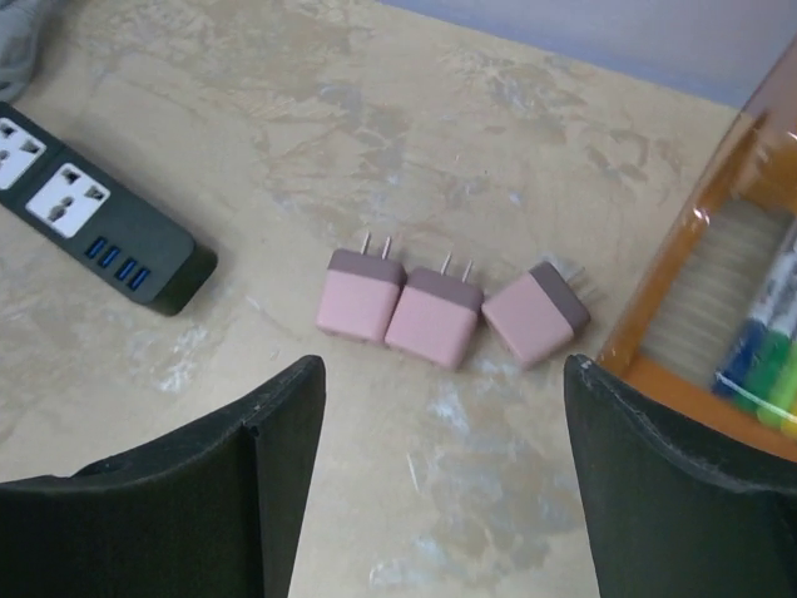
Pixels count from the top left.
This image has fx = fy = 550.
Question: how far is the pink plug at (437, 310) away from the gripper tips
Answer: 5.4 inches

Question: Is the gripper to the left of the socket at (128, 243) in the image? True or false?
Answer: false

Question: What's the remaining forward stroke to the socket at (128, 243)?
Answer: 5.3 inches

